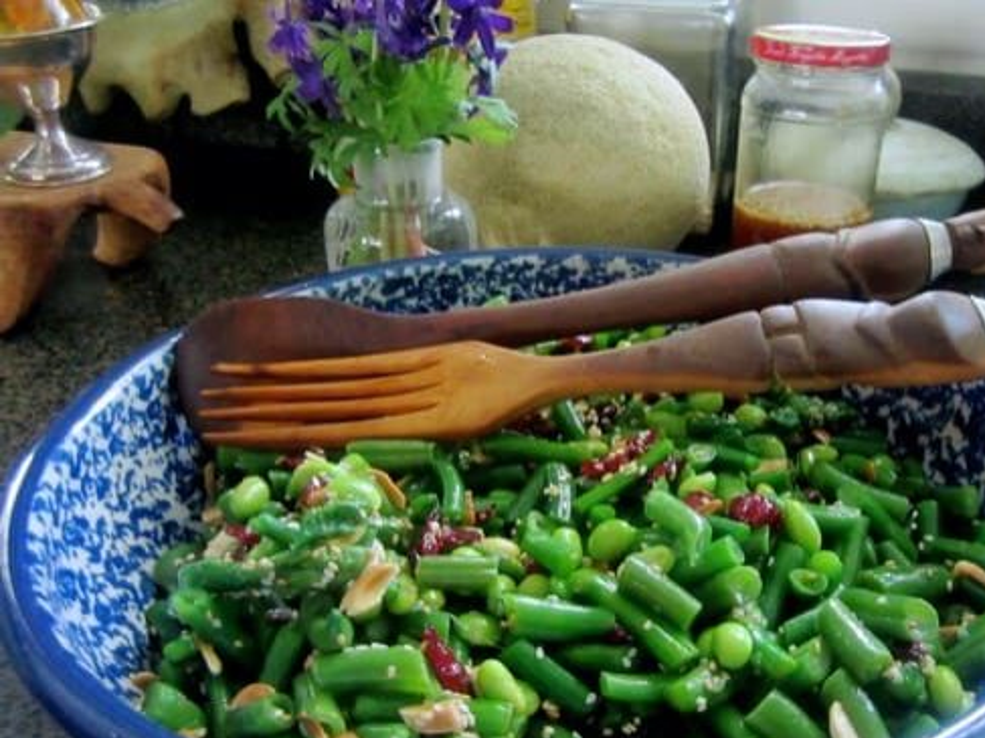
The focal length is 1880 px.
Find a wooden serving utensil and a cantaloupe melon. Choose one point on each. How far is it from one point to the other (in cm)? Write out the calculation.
Wooden serving utensil: at (646, 300), depth ≈ 66.8 cm
Cantaloupe melon: at (587, 150), depth ≈ 80.9 cm
Gap across the image ≈ 7.6 cm
Depth gap = 80.9 - 66.8 = 14.1 cm
Straight-line distance = √(gap across the image² + depth gap²) = √(7.6² + 14.1²) = 16.0 cm
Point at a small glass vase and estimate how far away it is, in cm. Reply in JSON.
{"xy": [397, 211], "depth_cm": 77.4}
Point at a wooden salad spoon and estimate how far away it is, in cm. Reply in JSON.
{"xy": [698, 358], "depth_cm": 63.5}
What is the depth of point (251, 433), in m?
0.658
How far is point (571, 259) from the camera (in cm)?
73.3
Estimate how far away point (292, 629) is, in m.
0.573
